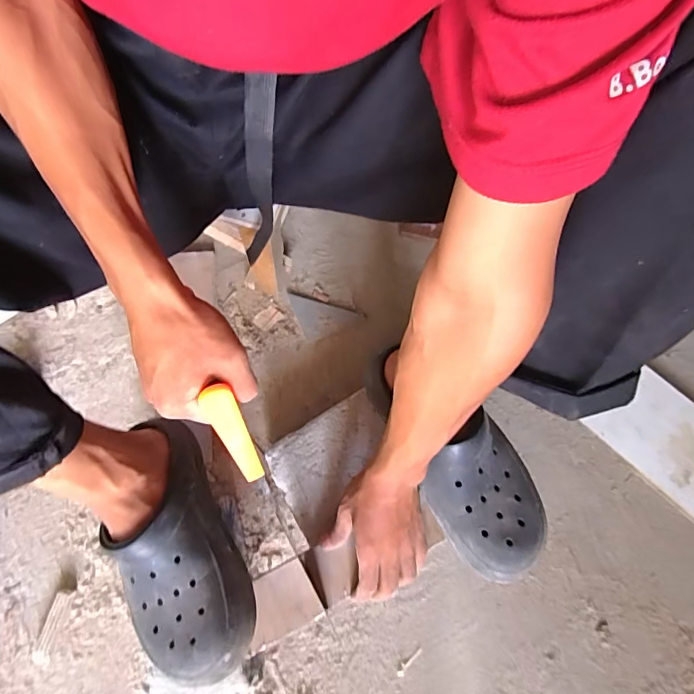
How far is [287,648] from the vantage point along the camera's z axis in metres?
0.564

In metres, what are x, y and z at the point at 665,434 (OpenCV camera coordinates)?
(0.444, 0.118, 0.661)

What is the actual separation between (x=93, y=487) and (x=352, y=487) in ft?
0.824

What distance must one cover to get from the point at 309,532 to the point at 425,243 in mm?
466

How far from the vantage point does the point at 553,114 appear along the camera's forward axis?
0.594 feet

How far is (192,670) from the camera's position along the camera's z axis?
16.17 inches

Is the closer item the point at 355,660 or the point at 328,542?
the point at 328,542

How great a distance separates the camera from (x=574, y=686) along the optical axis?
58.0 centimetres

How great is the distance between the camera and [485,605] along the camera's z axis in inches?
23.43

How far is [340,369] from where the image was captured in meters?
0.654

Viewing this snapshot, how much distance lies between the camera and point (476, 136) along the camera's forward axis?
0.202 metres

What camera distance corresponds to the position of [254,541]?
588 millimetres

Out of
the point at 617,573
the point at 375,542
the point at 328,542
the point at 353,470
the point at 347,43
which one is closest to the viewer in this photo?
the point at 347,43

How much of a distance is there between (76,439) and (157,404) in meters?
0.151

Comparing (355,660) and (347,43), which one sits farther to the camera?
(355,660)

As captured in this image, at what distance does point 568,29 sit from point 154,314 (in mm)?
262

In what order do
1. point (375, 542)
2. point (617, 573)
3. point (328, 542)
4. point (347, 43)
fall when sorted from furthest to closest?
1. point (617, 573)
2. point (328, 542)
3. point (375, 542)
4. point (347, 43)

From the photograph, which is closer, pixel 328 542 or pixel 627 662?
pixel 328 542

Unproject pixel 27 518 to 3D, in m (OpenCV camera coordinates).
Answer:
(-0.432, 0.226, 0.575)

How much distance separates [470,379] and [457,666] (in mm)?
459

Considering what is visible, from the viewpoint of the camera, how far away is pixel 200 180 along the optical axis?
1.275ft

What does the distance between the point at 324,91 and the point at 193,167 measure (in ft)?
0.462

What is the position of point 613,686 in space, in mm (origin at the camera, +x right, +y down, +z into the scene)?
(316, 405, 585)
